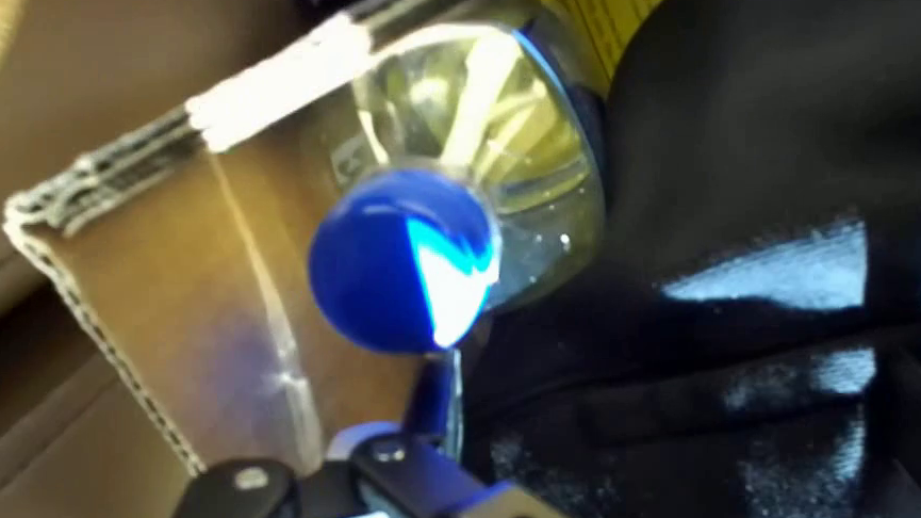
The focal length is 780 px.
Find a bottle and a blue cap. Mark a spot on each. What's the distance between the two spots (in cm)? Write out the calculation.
Bottle: pixel (464, 223), depth ≈ 13.2 cm
Blue cap: pixel (403, 269), depth ≈ 12.9 cm
Gap in the image plane ≈ 1.3 cm
Depth gap = 13.2 − 12.9 = 0.3 cm
Total distance = √(gap in the image plane² + depth gap²) = √(1.3² + 0.3²) = 1.3 cm
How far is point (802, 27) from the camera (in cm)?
17.9
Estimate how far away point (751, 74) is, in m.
0.182
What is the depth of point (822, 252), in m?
0.151
